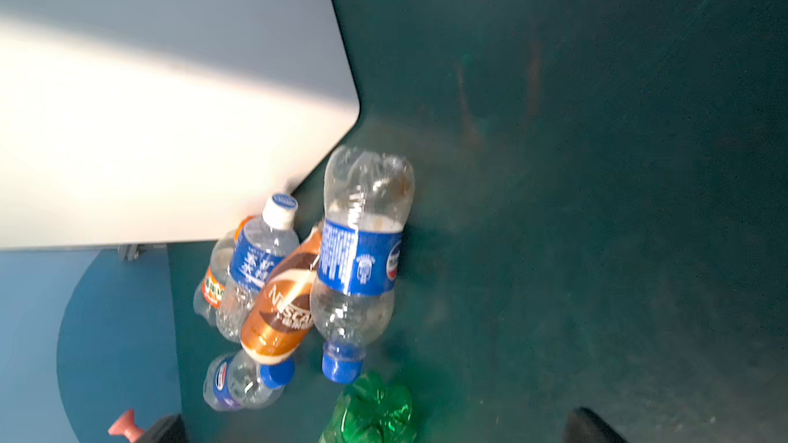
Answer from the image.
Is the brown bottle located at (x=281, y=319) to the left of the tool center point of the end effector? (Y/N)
Y
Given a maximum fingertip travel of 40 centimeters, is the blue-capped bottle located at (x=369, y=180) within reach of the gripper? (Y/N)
Y
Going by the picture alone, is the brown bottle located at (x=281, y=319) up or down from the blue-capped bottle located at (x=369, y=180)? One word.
down
